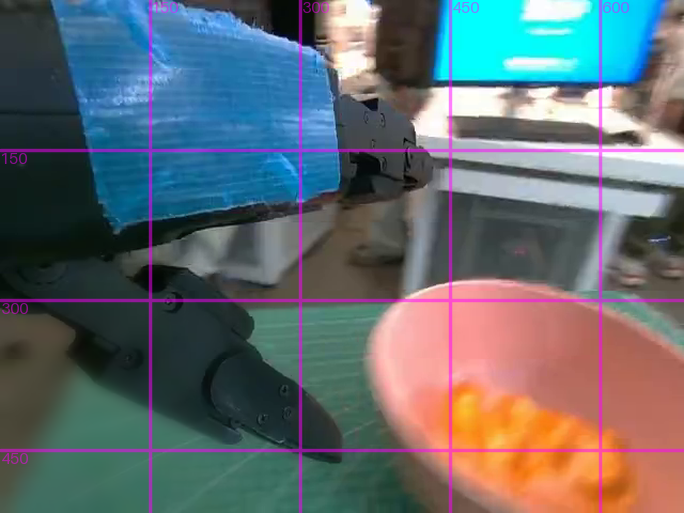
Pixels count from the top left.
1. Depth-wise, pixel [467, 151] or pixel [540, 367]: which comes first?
Pixel [540, 367]
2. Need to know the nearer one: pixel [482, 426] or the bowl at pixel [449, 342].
Pixel [482, 426]
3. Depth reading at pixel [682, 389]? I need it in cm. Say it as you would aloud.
Twenty-four centimetres
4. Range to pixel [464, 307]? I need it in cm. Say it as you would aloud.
Thirty-one centimetres
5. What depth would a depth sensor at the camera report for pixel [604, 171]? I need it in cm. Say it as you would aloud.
Ninety-two centimetres
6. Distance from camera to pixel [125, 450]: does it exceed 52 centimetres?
Nope
